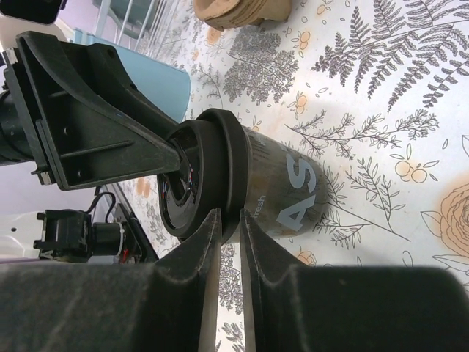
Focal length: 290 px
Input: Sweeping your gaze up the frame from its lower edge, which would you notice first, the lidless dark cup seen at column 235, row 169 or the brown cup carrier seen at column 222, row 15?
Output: The lidless dark cup
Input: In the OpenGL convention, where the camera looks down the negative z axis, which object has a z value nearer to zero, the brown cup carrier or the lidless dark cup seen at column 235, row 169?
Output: The lidless dark cup
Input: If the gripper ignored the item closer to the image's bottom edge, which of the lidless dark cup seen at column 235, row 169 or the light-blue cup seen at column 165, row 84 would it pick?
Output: The light-blue cup
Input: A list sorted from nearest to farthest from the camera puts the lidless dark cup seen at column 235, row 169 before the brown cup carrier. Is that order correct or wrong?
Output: Correct
